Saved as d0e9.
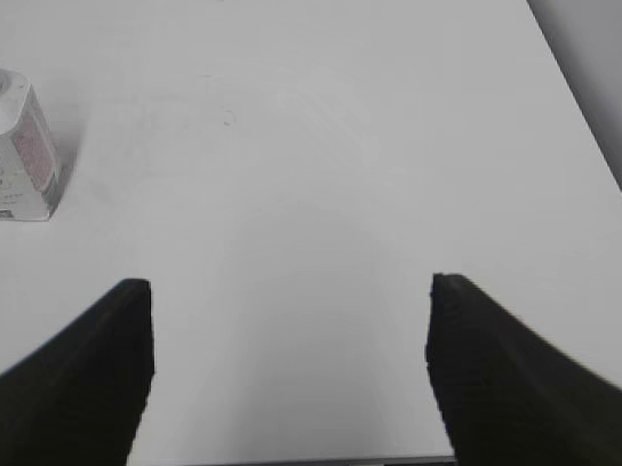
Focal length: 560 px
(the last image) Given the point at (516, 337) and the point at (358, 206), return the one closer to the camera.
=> The point at (516, 337), by the look of it.
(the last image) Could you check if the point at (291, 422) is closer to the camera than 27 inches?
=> Yes.
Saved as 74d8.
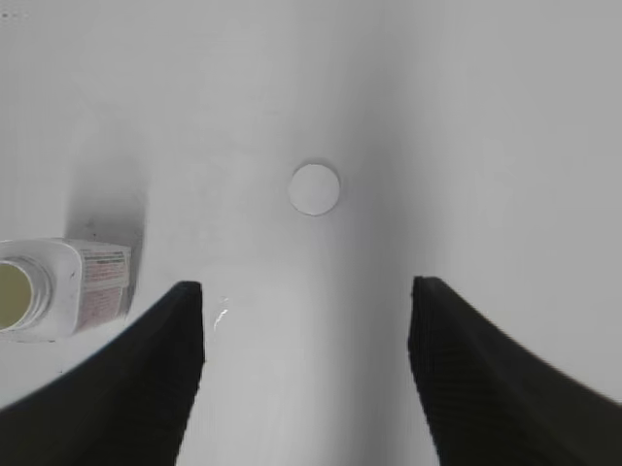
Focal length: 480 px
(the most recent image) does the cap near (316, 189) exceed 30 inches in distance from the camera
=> No.
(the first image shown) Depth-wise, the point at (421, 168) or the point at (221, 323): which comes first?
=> The point at (221, 323) is nearer the lens.
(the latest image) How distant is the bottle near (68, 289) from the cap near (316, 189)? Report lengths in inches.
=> My estimate is 7.0 inches.
